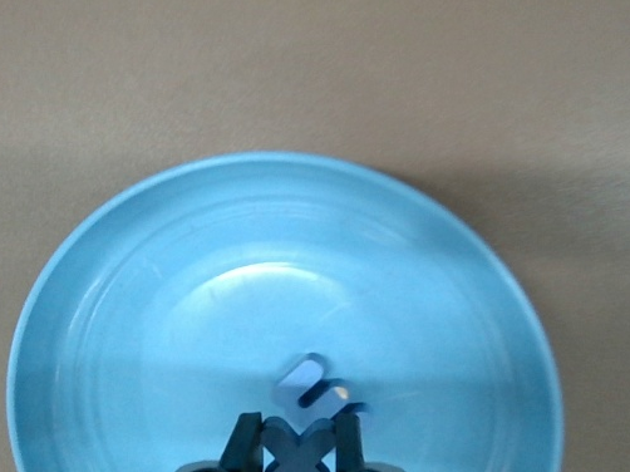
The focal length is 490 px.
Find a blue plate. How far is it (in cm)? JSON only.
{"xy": [232, 265], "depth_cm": 18.3}
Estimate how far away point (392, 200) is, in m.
0.158
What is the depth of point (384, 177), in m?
0.153
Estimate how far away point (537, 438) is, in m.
0.169
